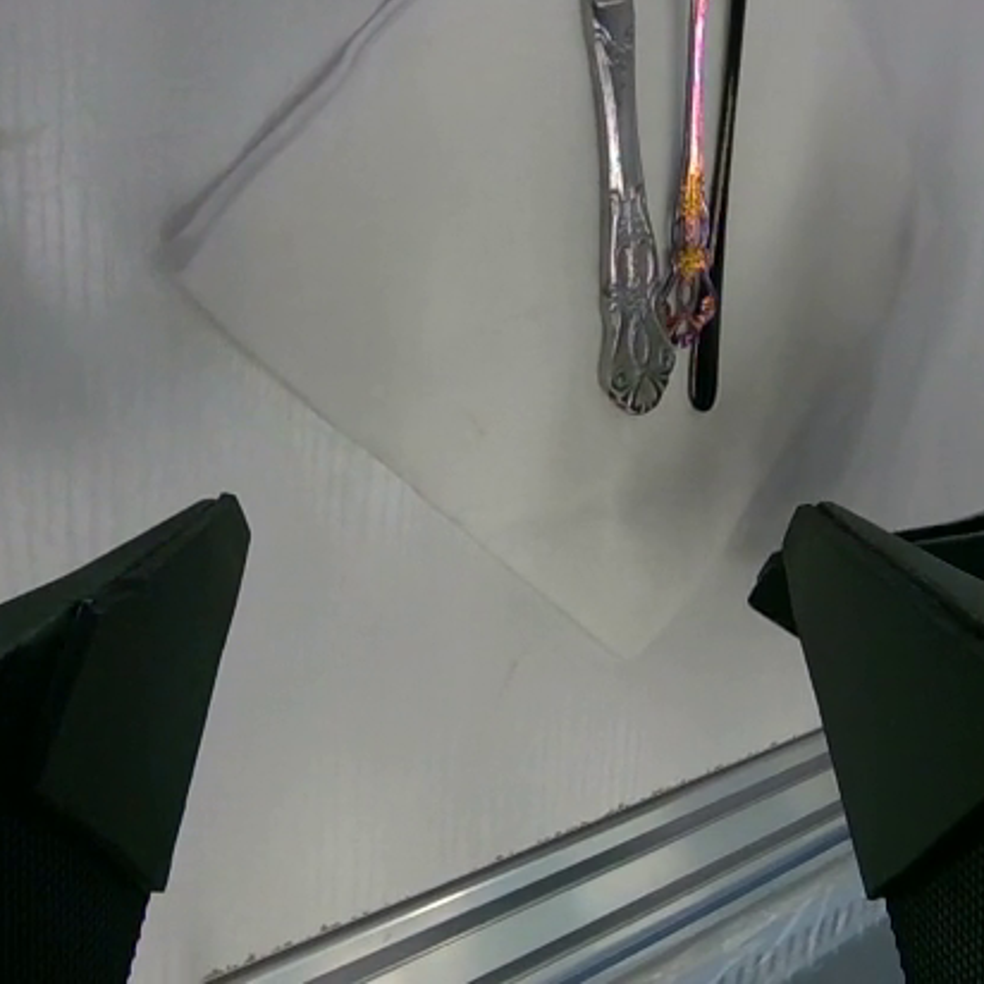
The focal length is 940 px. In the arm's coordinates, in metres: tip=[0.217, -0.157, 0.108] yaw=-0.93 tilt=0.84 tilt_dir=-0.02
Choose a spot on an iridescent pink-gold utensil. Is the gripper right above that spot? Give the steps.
Iridescent pink-gold utensil: at (693, 101)
Spot straight below the gripper: (288, 410)
Error right in the picture ≈ 0.120 m
Error up in the picture ≈ 0.076 m
Picture right, in the arm's axes = (cos(yaw), sin(yaw)) = (cos(-0.93), sin(-0.93)) = (0.598, -0.802)
Picture up, in the arm's axes = (-sin(yaw), cos(yaw)) = (0.802, 0.598)
Move = error right × picture right + error up × picture up = 0.120 × (0.598, -0.802) + 0.076 × (0.802, 0.598) = (0.133, -0.051) m
New position = tip + move = (0.217, -0.157) + (0.133, -0.051) = (0.350, -0.208) m
Distance to move = √(0.133² + (-0.051)²) = 0.142 m
Lined up (within 0.02 m)? 0.142 ≥ 0.02, so no
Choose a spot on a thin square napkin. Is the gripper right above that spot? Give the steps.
Thin square napkin: at (462, 292)
Spot straight below the gripper: (288, 410)
Error right in the picture ≈ 0.048 m
Error up in the picture ≈ 0.026 m
Picture right, in the arm's axes = (cos(yaw), sin(yaw)) = (cos(-0.93), sin(-0.93)) = (0.598, -0.802)
Picture up, in the arm's axes = (-sin(yaw), cos(yaw)) = (0.802, 0.598)
Move = error right × picture right + error up × picture up = 0.048 × (0.598, -0.802) + 0.026 × (0.802, 0.598) = (0.050, -0.023) m
New position = tip + move = (0.217, -0.157) + (0.050, -0.023) = (0.267, -0.180) m
Distance to move = √(0.050² + (-0.023)²) = 0.055 m
Lined up (within 0.02 m)? 0.055 ≥ 0.02, so no
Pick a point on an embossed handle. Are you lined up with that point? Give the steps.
Embossed handle: at (622, 173)
Spot straight below the gripper: (288, 410)
Error right in the picture ≈ 0.098 m
Error up in the picture ≈ 0.056 m
Picture right, in the arm's axes = (cos(yaw), sin(yaw)) = (cos(-0.93), sin(-0.93)) = (0.598, -0.802)
Picture up, in the arm's axes = (-sin(yaw), cos(yaw)) = (0.802, 0.598)
Move = error right × picture right + error up × picture up = 0.098 × (0.598, -0.802) + 0.056 × (0.802, 0.598) = (0.104, -0.045) m
New position = tip + move = (0.217, -0.157) + (0.104, -0.045) = (0.321, -0.202) m
Distance to move = √(0.104² + (-0.045)²) = 0.113 m
Lined up (within 0.02 m)? 0.113 ≥ 0.02, so no
